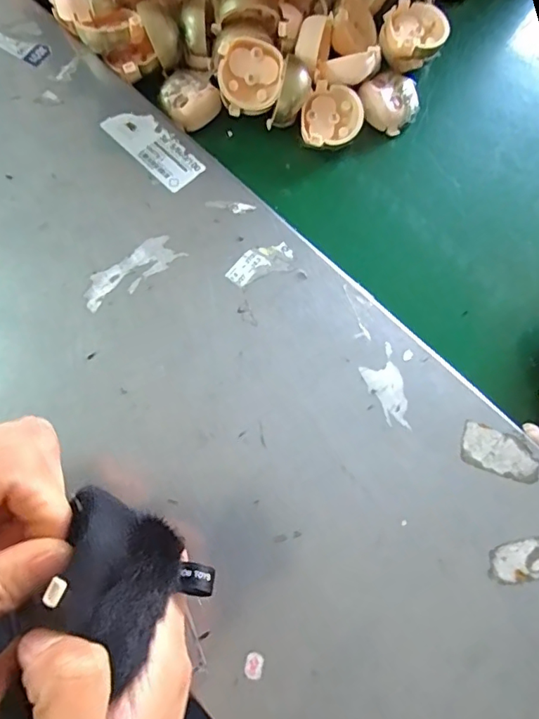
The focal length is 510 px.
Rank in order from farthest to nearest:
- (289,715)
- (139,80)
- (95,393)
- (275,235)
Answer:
(139,80)
(275,235)
(95,393)
(289,715)

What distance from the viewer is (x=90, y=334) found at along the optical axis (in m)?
0.32

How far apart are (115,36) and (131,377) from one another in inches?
9.89

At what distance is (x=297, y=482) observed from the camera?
0.30 meters

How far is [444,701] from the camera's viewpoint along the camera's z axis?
269 millimetres

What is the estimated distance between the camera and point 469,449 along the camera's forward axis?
31.1 centimetres

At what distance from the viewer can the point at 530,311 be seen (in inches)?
14.50

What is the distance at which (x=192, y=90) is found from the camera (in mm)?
380

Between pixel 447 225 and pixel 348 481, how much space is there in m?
0.21

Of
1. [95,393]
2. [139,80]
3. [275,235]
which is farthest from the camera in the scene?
[139,80]

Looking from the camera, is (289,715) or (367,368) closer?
(289,715)

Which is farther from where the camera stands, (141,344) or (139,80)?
(139,80)

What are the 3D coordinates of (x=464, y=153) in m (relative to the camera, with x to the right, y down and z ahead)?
(0.157, -0.166, 0.407)

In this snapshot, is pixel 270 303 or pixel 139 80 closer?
pixel 270 303

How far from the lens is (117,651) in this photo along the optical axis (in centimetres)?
17.6

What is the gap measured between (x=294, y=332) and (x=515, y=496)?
16.6cm

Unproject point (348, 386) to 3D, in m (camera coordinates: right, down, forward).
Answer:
(0.049, 0.017, 0.318)

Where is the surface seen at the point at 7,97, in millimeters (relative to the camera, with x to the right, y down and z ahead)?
(-191, -191, 366)

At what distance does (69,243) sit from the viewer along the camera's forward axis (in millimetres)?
332

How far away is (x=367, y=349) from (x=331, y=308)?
0.116 feet

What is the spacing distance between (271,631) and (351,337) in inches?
6.97

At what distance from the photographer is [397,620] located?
0.918 ft

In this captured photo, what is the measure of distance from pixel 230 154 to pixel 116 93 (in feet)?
0.31
